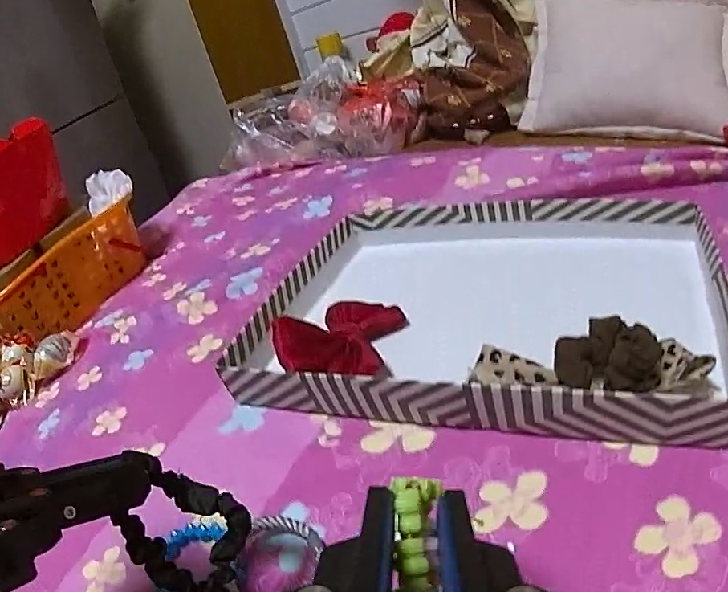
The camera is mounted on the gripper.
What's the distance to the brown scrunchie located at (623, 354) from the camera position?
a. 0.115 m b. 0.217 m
b.
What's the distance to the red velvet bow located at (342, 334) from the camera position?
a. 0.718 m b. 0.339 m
b.
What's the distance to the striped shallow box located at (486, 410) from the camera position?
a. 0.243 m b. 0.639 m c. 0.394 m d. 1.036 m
a.
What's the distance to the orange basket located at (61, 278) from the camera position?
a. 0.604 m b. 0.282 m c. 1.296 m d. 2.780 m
a.
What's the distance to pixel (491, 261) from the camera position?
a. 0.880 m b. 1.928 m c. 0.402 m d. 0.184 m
c.
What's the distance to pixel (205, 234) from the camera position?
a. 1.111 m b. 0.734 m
b.
